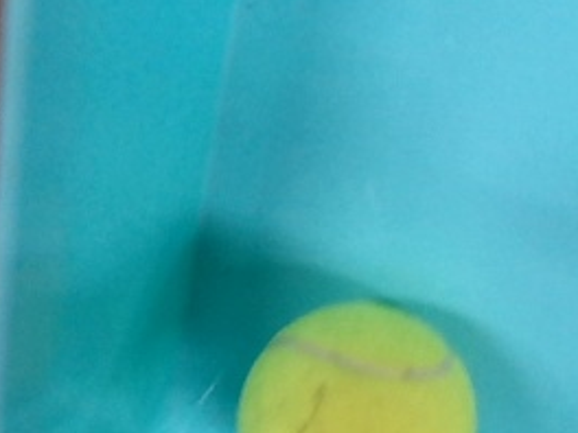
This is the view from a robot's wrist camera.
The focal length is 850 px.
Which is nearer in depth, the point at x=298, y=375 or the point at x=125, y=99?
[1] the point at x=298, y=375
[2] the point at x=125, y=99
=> [2] the point at x=125, y=99
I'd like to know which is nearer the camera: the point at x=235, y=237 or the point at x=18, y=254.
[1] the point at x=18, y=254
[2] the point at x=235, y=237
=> [1] the point at x=18, y=254
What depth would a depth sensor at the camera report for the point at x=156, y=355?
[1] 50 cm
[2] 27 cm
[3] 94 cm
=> [2] 27 cm
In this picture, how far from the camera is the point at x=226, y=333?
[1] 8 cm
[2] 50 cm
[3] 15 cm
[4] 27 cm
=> [4] 27 cm
